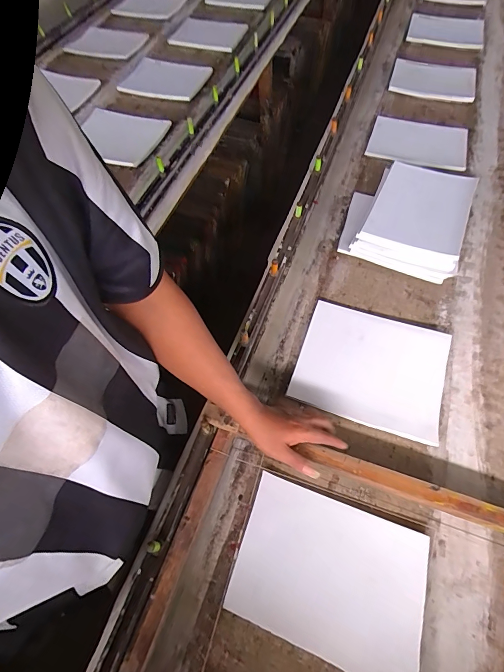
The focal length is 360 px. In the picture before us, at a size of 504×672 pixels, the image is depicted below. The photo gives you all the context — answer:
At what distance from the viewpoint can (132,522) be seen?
444mm

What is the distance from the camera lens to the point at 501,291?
78.0 centimetres

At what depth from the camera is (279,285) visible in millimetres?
815

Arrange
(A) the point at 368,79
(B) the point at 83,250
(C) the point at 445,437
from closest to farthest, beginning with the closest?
(B) the point at 83,250 < (C) the point at 445,437 < (A) the point at 368,79

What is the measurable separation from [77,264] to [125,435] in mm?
203

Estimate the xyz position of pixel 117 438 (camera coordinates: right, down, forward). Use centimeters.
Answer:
(-14.7, 11.2, 39.3)

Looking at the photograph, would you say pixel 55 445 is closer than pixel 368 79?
Yes

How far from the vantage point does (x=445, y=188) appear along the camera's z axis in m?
0.825

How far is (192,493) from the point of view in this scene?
55.9 cm

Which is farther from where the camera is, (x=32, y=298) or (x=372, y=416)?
(x=372, y=416)

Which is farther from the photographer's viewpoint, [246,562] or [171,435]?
[171,435]

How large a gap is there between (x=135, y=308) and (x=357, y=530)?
0.471 m

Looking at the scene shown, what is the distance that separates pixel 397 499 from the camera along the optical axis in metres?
0.593

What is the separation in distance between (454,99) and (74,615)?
5.015ft

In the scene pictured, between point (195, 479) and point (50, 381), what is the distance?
0.357 metres

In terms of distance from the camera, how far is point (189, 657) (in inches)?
19.51

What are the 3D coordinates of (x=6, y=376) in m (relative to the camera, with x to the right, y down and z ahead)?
(-0.178, 0.030, 0.261)

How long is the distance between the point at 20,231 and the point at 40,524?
0.258m

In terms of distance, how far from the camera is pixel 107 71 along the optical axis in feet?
3.990

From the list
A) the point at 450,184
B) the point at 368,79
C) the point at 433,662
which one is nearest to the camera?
the point at 433,662

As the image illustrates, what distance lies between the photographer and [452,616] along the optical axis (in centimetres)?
51.0

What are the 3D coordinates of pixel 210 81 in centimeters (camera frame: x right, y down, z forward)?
(-12.8, -79.1, 112.0)

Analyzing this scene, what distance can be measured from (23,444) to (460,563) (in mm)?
614
